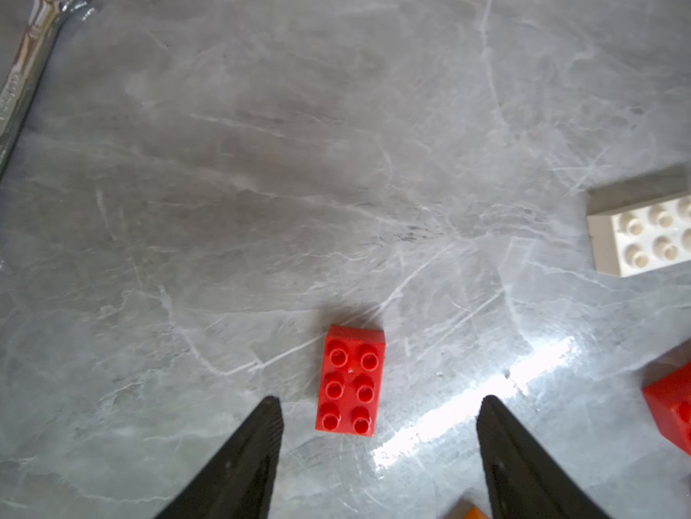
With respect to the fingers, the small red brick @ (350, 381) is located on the left.
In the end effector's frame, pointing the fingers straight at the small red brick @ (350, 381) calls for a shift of 1 cm left and 5 cm down.
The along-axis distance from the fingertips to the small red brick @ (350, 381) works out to 5 cm.
